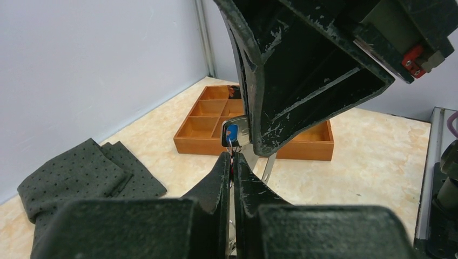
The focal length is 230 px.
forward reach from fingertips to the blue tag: 0.005 m
